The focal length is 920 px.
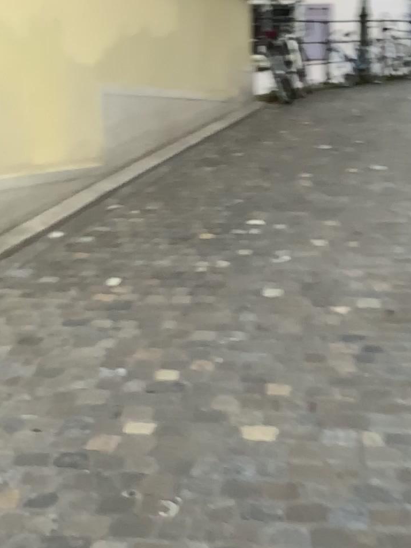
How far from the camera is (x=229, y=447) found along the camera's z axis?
2.62 m

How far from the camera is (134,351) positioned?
10.9 feet

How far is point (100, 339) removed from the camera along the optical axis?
347 cm

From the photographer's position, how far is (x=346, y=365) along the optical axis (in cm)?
316

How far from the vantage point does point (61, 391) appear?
3013 mm

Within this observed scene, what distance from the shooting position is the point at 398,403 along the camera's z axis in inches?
112

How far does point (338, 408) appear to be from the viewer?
112 inches

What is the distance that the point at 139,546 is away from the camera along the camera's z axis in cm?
215
